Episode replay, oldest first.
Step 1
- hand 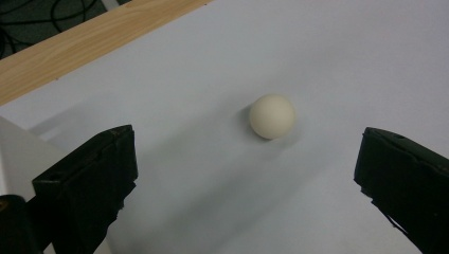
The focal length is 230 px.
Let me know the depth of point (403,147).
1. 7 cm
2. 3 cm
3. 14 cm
1.
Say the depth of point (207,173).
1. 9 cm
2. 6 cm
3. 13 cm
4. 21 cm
4.
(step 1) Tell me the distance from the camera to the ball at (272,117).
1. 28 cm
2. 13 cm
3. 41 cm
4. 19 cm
4.
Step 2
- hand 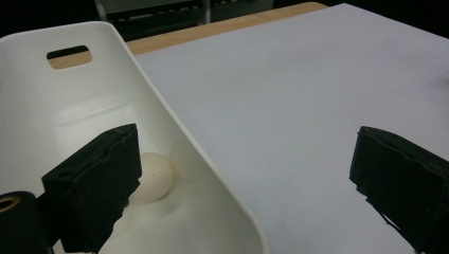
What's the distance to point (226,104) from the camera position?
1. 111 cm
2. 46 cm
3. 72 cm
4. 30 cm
4.
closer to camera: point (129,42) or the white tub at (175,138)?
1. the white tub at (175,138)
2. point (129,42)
1.
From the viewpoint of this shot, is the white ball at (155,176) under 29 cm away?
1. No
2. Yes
2.
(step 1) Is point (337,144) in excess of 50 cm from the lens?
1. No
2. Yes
1.
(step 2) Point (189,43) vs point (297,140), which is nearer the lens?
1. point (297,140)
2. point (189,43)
1.
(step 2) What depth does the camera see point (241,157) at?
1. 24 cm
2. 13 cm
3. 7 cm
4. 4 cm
1.
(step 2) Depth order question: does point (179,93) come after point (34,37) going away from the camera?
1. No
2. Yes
2.
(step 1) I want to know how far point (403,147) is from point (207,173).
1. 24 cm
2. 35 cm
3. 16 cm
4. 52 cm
3.
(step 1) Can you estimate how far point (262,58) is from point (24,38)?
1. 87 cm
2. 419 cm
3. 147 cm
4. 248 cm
3.
